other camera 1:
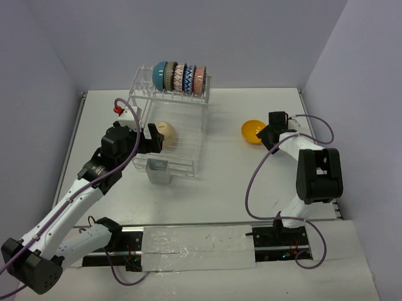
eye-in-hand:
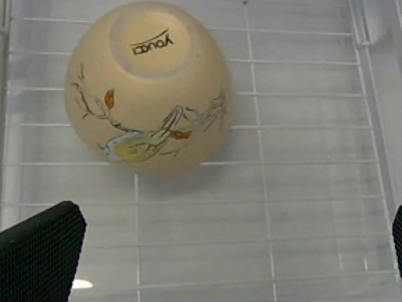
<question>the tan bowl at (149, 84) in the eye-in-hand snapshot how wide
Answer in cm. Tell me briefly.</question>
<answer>Just about 10.1 cm.</answer>
